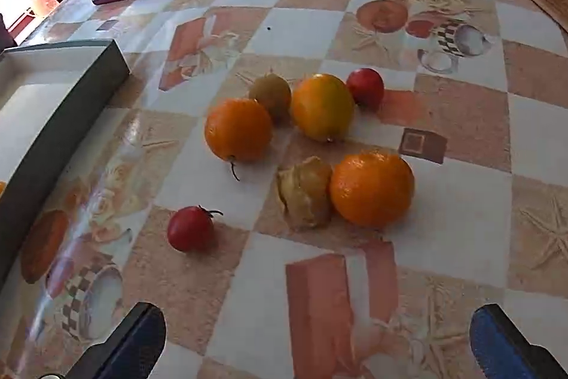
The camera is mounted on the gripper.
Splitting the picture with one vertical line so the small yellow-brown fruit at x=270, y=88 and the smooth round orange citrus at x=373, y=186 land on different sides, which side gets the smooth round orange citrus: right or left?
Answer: right
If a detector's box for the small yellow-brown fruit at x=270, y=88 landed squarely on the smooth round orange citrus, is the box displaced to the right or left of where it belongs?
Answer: right
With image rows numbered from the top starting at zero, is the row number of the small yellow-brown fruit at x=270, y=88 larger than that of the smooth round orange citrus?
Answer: no
